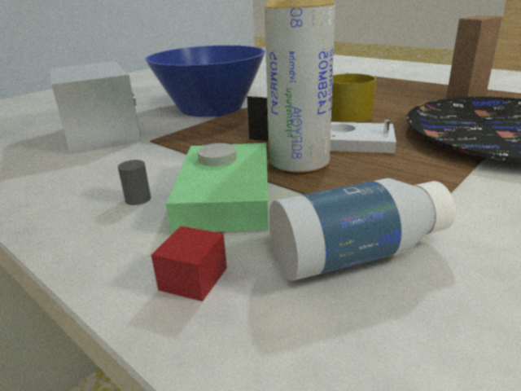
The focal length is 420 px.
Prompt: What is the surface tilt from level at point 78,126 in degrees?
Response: 90°.

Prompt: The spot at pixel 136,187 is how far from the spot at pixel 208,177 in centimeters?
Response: 5.8 centimetres.

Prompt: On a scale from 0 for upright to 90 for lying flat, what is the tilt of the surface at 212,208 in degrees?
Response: 0°.

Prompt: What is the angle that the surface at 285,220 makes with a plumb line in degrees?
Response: 2°.

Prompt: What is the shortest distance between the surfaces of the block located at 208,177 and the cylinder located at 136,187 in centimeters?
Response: 2.7 centimetres.

